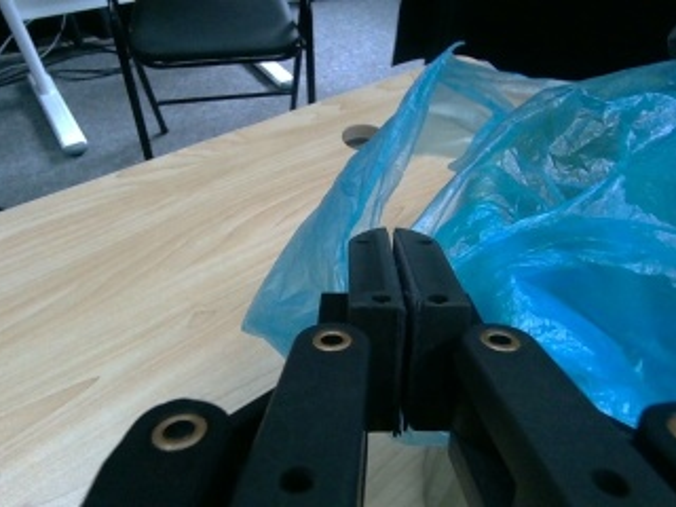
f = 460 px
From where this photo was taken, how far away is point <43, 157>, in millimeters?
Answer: 1391 mm
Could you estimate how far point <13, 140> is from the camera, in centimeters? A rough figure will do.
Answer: 144 cm
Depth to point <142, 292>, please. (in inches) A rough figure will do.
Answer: 13 in
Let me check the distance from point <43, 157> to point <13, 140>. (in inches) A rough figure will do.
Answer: 6 in
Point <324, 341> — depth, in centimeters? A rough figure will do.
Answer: 7 cm
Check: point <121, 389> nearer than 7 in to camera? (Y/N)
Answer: N
